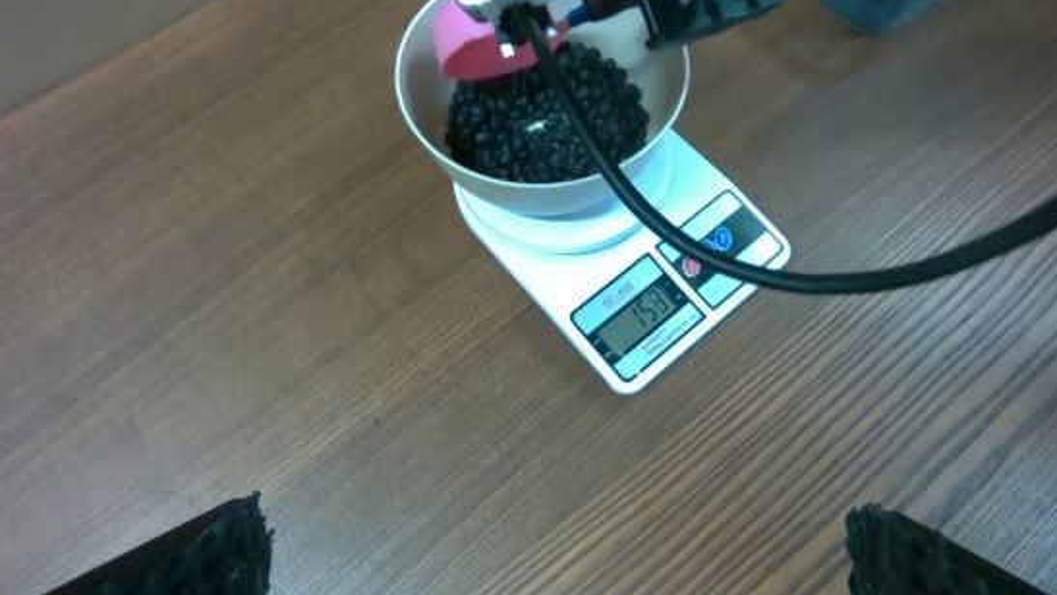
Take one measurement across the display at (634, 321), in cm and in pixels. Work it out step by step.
Actual span ~ 4.9 cm
Edges: (608, 344), (667, 294)
Span in pixels = sqrt((667 - 608)**2 + (344 - 294)**2) = 77 px
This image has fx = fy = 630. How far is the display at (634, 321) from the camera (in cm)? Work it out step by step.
Distance = focal length * actual span / span in pixels = 630 * 4.9 / 77 = 40.1 cm
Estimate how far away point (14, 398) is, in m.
0.40
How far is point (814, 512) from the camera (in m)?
0.37
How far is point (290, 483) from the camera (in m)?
0.37
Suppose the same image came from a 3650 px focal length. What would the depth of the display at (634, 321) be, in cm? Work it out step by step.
Distance = focal length * actual span / span in pixels = 3650 * 4.9 / 77 = 232.3 cm
